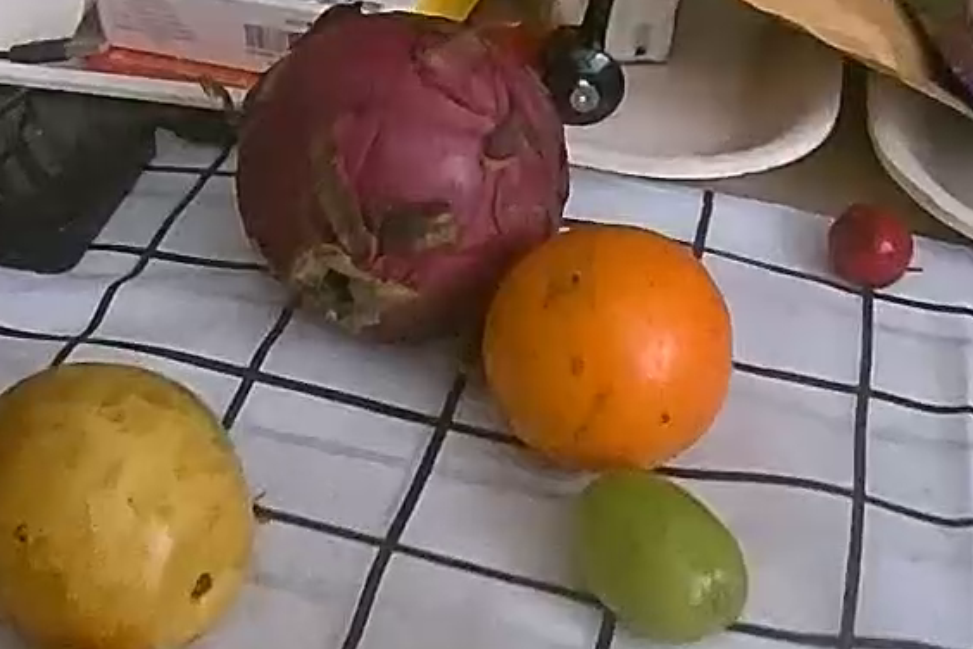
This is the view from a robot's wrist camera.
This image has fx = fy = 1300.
With the origin at the small orange fruit near x=604, y=335 and x increasing to the right in the image, is the tiny red fruit near x=872, y=251's x coordinate negative or positive?
Positive.
Would a hand coming straight in from the left edge of the frame pass the tiny red fruit near x=872, y=251's horizontal position before reaching the small orange fruit near x=604, y=335's?
No.
